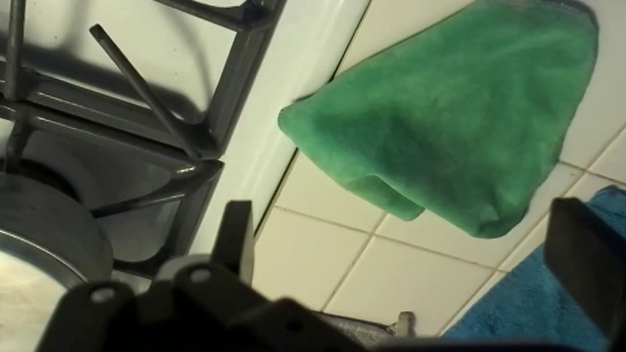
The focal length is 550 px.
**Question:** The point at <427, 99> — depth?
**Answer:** 34.0 cm

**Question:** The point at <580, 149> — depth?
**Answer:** 37.7 cm

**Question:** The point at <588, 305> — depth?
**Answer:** 14.1 cm

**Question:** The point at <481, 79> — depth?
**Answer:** 33.4 cm

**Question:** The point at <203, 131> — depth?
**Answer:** 36.9 cm

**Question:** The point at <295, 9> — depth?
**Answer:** 31.7 cm

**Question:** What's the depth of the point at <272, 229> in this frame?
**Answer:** 43.1 cm

